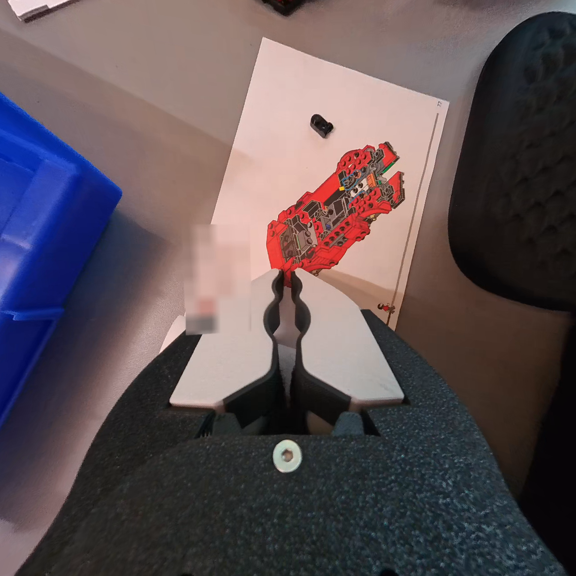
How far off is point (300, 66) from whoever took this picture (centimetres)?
~15.3 cm
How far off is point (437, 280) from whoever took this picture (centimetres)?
~15.6 cm
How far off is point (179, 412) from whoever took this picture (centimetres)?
~6.2 cm
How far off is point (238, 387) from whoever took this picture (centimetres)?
~6.7 cm
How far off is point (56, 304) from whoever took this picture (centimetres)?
~10.9 cm
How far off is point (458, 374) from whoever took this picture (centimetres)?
~15.5 cm
